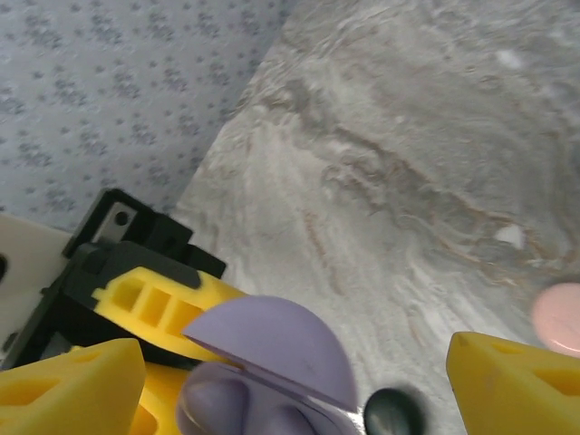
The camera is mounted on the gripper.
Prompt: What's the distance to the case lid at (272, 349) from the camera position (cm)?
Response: 7

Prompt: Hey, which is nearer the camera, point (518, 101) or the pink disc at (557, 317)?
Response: pink disc at (557, 317)

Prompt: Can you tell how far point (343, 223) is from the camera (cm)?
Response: 40

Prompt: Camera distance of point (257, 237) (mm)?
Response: 483

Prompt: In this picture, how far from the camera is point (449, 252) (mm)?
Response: 310

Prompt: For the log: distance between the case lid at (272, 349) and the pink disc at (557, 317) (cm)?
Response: 24

